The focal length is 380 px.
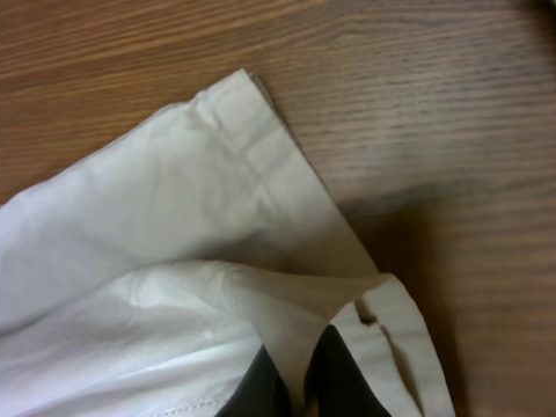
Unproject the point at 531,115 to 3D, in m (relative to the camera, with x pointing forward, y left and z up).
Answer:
(0.170, -0.121, 0.045)

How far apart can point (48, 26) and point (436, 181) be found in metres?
0.271

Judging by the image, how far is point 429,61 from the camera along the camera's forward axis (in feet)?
0.603

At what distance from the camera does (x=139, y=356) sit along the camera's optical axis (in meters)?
0.235

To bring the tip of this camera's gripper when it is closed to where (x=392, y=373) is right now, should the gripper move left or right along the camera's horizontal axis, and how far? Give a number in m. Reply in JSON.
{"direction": "right", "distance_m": 0.051}

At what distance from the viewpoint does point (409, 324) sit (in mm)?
182

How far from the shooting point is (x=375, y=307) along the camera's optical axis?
18.4cm

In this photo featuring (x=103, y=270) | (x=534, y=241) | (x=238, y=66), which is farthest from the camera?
(x=103, y=270)

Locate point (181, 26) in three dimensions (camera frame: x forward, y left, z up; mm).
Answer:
(229, 58, 110)

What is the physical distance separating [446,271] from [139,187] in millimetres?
189

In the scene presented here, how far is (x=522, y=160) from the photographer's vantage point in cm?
17.3

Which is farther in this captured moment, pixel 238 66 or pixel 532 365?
pixel 238 66

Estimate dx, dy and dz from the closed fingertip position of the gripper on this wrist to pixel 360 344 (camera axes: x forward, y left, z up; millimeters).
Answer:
(89, -35, -33)

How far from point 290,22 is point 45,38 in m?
0.174

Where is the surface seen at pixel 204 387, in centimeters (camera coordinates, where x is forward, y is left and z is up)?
(22.4, 4.3, -10.6)

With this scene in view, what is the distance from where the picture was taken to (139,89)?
24.2 centimetres

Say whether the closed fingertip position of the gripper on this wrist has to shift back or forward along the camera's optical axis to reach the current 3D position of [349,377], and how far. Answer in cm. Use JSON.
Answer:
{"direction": "back", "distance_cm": 3.0}

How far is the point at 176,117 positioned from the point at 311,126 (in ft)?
0.273

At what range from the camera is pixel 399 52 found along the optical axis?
18.8cm

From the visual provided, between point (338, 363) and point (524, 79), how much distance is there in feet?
0.564

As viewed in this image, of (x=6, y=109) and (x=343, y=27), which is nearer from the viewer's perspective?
(x=343, y=27)

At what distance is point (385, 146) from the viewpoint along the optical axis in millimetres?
194

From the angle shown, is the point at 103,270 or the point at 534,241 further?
the point at 103,270

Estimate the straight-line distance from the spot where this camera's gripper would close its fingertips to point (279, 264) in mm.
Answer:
124

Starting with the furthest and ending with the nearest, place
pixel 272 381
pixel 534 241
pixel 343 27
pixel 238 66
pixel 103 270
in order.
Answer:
1. pixel 103 270
2. pixel 238 66
3. pixel 343 27
4. pixel 534 241
5. pixel 272 381

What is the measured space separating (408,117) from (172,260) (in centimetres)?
16.4

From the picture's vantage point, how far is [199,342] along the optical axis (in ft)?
0.728
